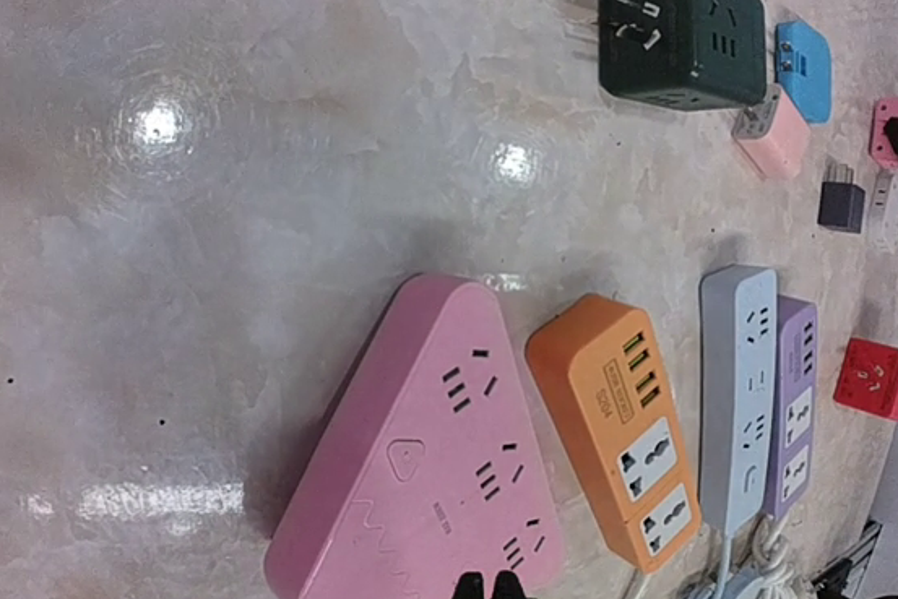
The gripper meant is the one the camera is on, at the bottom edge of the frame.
Distance from the claw tips to the dark green cube adapter is estimated at 20.7 cm.
In the end effector frame, the vertical misalignment between the approach axis and the plug at (772, 130) is 5.3 cm up.
The gap between the jaw tips and the orange power strip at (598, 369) is about 15.0 cm.
The horizontal offset in the image from the tool tip to the plug at (772, 130) is 16.3 cm to the right.
